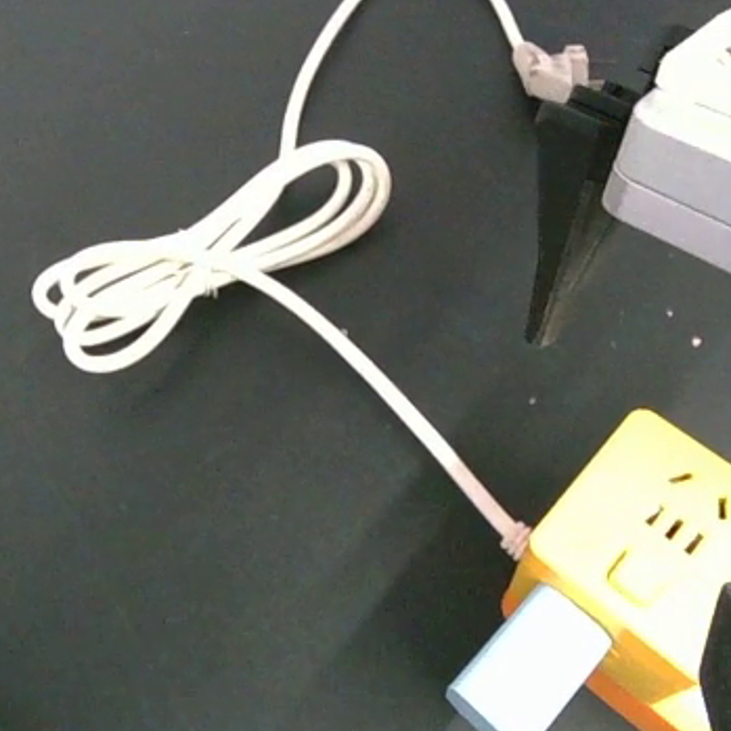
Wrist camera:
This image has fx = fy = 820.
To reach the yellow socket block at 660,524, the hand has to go right.
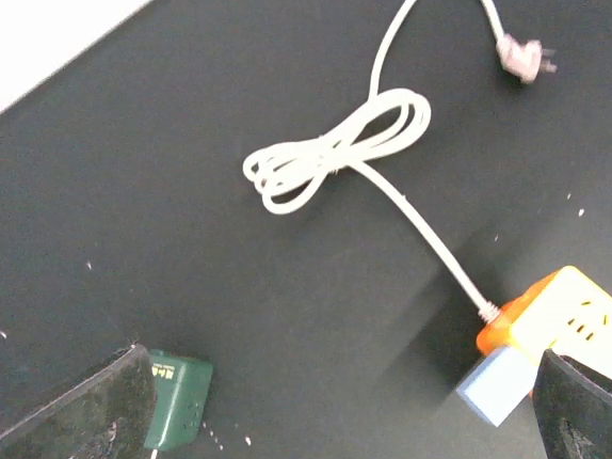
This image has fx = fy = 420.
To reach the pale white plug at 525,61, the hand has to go right.
